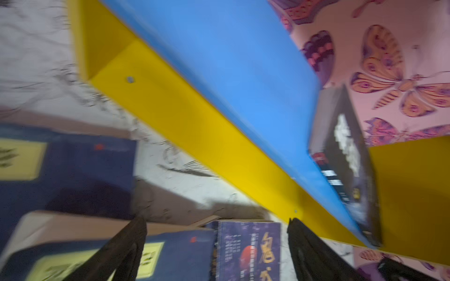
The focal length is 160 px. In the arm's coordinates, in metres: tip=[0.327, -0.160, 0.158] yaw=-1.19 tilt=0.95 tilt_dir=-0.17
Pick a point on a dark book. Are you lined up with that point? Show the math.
Dark book: at (338, 149)
Going straight down, the gripper lands at: (147, 208)
Gap right in the image ≈ 0.200 m
Gap up in the image ≈ 0.070 m
Image right, in the arm's axes = (cos(yaw), sin(yaw)) = (cos(-1.19), sin(-1.19)) = (0.372, -0.928)
Image up, in the arm's axes = (-sin(yaw), cos(yaw)) = (0.928, 0.372)
Move = gap right × image right + gap up × image up = 0.200 × (0.372, -0.928) + 0.070 × (0.928, 0.372) = (0.139, -0.160) m
Goal = tip + move = (0.327, -0.160) + (0.139, -0.160) = (0.466, -0.320) m
Length of the move = √(0.139² + (-0.160)²) = 0.212 m
Lined up (within 0.02 m)? 0.212 ≥ 0.02, so no
